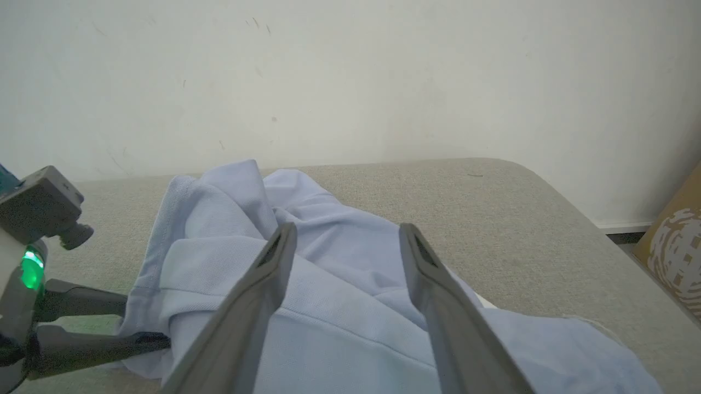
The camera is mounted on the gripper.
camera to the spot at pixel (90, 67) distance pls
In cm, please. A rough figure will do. 48 cm.
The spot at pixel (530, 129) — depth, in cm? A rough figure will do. 53 cm.
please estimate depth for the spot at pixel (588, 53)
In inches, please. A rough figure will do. 18 in.
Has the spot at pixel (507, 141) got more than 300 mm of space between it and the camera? Yes.
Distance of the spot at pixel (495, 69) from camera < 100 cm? Yes.
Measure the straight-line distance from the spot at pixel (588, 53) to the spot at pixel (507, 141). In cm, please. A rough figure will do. 19 cm.
